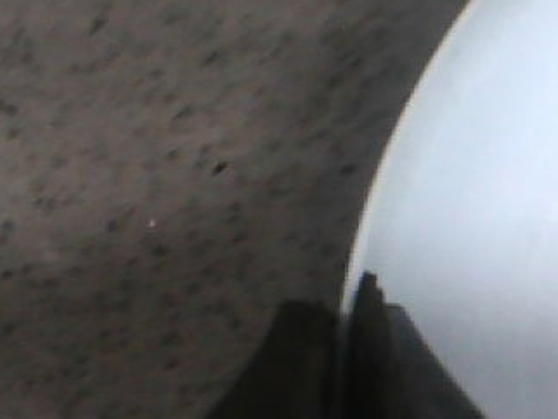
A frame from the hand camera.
> Work out how far the surface at [25, 390] is from the camera's viewpoint. Give it in metres. Leave out the unit.
0.161
> Checking: how far is the surface at [6, 40] from my camera right now, in metres? Leave out the unit.
0.162
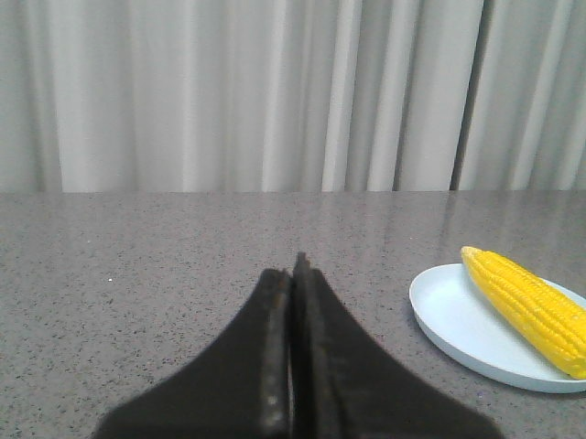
> Work out how far the surface at [515, 162] is from the camera's viewpoint. Give it in metres. Leave out the unit.
0.858
> Checking: how far is the surface at [547, 145] from my camera right now, in metres? Leave out the unit.
0.862
